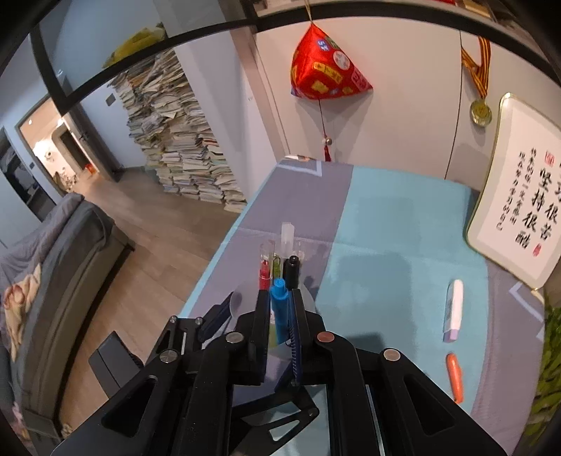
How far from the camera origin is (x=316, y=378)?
0.066 metres

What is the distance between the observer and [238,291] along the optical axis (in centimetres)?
19.5

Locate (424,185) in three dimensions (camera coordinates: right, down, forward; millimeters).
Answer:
(268, -100, 324)

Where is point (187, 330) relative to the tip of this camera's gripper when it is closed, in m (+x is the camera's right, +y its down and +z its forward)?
(-0.085, 0.047, 0.045)

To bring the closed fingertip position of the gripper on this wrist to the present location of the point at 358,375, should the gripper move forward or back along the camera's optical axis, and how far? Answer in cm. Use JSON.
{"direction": "back", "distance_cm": 7.3}

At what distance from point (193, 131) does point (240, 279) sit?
0.851 meters

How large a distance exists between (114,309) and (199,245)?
71.4 centimetres

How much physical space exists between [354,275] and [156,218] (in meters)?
1.512

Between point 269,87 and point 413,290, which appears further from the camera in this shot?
point 269,87

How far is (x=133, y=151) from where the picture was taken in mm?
1896

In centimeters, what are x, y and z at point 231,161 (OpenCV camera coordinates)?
(-18.2, -30.0, 77.8)

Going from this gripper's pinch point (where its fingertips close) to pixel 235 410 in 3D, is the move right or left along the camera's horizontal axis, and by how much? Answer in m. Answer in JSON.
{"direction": "left", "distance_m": 0.033}

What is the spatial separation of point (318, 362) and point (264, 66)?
65.6cm

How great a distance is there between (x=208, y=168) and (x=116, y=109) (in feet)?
5.160

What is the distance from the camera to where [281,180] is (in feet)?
1.386

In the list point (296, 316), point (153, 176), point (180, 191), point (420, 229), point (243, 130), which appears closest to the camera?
point (296, 316)

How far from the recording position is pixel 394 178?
352mm

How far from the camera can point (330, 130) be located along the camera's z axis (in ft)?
1.841

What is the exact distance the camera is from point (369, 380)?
0.207 ft

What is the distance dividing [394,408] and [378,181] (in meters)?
0.382

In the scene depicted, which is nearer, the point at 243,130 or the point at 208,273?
the point at 208,273

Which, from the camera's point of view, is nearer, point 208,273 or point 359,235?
point 359,235

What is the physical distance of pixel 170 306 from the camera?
36.78 inches

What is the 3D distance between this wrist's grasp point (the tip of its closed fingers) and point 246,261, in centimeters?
20.2

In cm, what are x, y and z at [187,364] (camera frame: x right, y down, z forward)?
(-3.4, 4.7, 6.6)

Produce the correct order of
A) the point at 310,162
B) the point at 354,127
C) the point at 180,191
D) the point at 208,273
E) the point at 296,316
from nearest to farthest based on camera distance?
the point at 296,316, the point at 208,273, the point at 310,162, the point at 354,127, the point at 180,191

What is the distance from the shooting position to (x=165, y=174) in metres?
1.321
